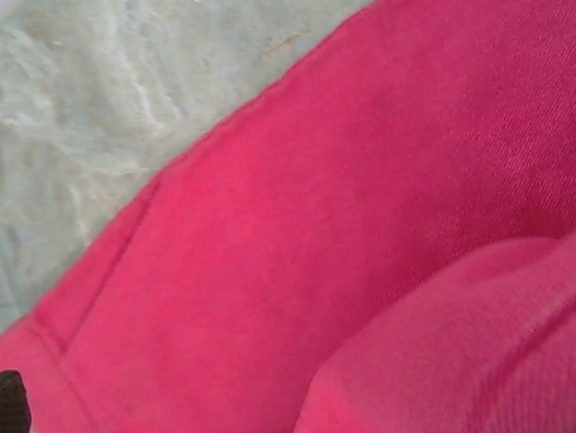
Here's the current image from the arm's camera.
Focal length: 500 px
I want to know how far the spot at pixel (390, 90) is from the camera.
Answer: 0.244 meters
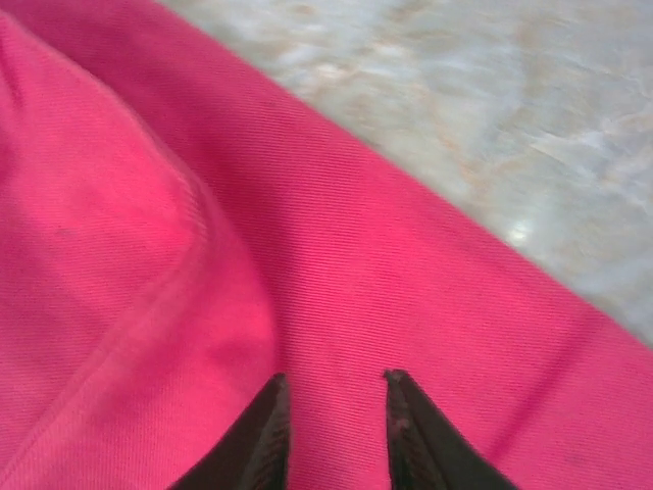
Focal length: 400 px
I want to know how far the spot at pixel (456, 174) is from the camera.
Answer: 0.166 meters
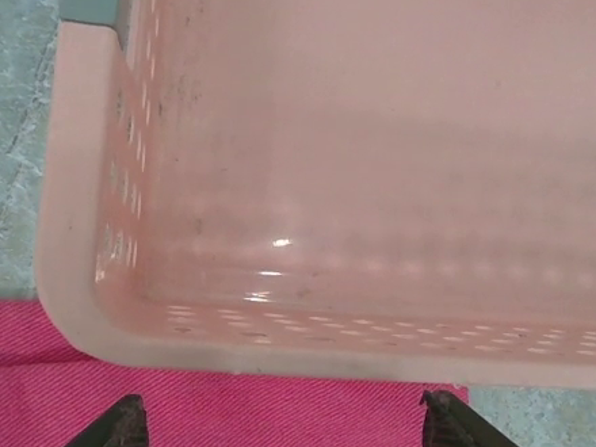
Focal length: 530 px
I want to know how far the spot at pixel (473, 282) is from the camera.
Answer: 0.207 meters
